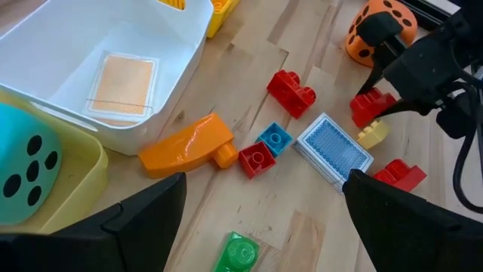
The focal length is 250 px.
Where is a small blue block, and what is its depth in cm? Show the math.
Position in the image: (275, 137)
Edges: (264, 130), (284, 149)
Apparent span = √((284 - 264)² + (149 - 130)²) = 28 px
Actual span ≈ 3.3 cm
Distance from the camera = focal length × actual span / apparent span = 250 × 3.3 / 28 = 29.5 cm
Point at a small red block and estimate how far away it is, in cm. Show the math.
Position in the image: (255, 158)
Edges: (241, 166), (269, 151)
Apparent span = √((269 - 241)² + (166 - 151)²) = 32 px
Actual span ≈ 3.7 cm
Distance from the camera = focal length × actual span / apparent span = 250 × 3.7 / 32 = 28.9 cm
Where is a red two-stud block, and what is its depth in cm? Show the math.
Position in the image: (296, 97)
Edges: (274, 74), (307, 108)
Apparent span = √((307 - 274)² + (108 - 74)²) = 47 px
Actual span ≈ 6.3 cm
Distance from the camera = focal length × actual span / apparent span = 250 × 6.3 / 47 = 33.5 cm
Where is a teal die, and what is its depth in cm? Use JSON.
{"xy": [31, 147], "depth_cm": 19.1}
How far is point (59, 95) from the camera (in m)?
0.272
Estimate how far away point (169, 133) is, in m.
0.288
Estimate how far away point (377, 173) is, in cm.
31.9
